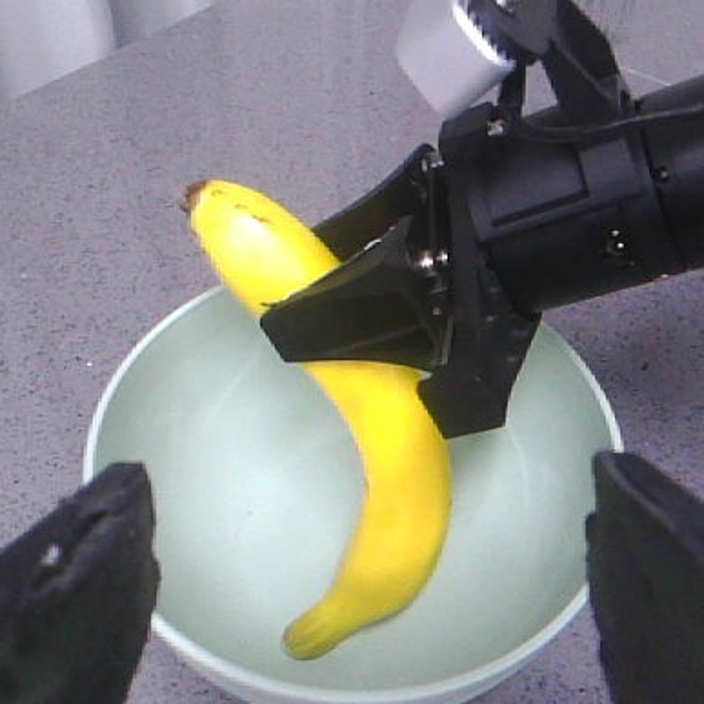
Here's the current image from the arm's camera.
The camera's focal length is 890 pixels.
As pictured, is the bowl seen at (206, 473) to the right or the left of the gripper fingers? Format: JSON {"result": "left"}
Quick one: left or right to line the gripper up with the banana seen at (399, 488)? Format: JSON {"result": "right"}
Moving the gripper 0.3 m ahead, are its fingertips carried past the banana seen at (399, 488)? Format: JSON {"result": true}
